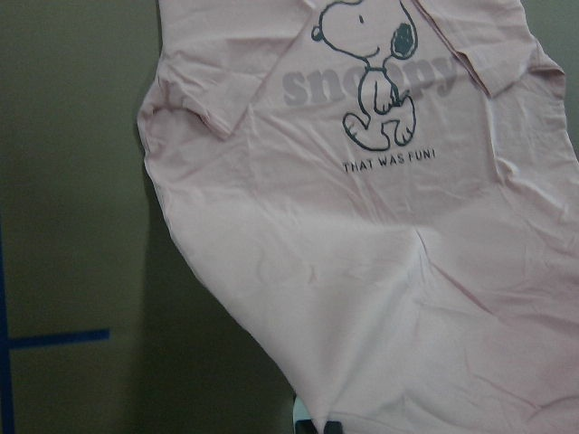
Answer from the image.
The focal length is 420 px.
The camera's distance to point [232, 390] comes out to 43 cm.
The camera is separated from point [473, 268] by 48 cm.
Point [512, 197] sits 50 cm from the camera.
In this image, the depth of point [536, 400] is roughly 43 cm.
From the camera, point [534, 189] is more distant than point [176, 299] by 9 cm.
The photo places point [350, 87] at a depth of 45 cm.
